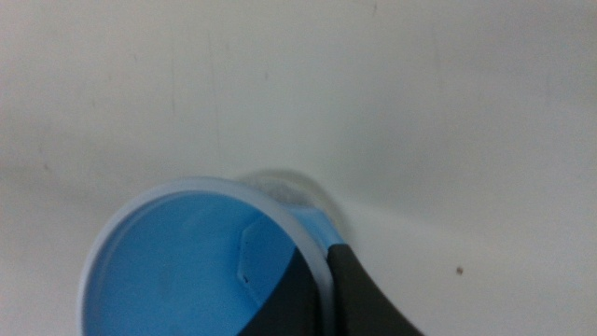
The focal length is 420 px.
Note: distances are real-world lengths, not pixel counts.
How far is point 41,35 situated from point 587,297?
34.0 centimetres

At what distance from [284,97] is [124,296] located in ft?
0.44

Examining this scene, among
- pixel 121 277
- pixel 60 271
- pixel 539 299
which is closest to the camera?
pixel 121 277

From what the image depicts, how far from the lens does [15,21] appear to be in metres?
0.27

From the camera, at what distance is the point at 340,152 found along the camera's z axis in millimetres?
231

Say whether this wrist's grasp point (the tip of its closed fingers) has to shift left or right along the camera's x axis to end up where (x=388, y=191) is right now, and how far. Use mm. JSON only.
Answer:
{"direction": "right", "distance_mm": 44}

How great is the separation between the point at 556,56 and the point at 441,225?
106 mm

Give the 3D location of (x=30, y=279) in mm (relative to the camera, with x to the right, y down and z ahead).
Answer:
(-153, 64, 247)

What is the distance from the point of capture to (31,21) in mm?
268

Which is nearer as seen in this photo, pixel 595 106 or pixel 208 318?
pixel 208 318

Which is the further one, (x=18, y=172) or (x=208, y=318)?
(x=18, y=172)

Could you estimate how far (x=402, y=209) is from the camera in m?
0.22

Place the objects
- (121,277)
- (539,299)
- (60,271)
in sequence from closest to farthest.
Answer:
(121,277) → (539,299) → (60,271)

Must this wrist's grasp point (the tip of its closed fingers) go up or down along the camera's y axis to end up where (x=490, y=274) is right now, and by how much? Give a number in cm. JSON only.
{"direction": "down", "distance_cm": 2.1}

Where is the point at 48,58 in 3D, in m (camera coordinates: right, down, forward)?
(-0.150, -0.069, 0.262)

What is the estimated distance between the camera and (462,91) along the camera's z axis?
0.23 meters

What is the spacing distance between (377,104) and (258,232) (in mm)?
97

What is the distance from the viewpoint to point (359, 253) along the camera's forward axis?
0.735ft

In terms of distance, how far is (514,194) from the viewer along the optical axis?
0.22 m

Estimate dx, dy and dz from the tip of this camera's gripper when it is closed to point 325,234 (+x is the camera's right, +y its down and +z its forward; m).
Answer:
(0.010, 0.002, 0.107)

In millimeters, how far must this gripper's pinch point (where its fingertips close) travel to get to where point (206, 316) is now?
70

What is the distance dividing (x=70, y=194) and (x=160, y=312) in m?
0.13

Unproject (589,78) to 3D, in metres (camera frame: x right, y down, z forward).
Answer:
(0.152, -0.047, 0.216)

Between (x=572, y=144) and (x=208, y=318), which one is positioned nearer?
(x=208, y=318)

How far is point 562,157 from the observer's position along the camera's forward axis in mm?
214

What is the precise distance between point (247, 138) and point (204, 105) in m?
0.03

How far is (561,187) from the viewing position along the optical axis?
21.3 cm
